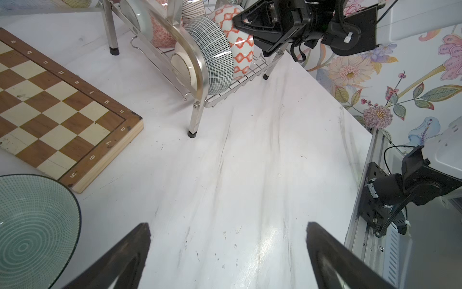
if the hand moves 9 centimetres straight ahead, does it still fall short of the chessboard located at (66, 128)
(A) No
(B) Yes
(B) Yes

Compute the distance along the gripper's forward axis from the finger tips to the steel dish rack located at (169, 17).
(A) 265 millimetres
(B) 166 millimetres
(B) 166 millimetres

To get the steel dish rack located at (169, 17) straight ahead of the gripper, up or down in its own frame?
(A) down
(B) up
(B) up

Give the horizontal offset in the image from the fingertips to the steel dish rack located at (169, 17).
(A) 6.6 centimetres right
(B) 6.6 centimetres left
(B) 6.6 centimetres left

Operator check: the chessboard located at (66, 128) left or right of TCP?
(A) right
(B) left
(B) left

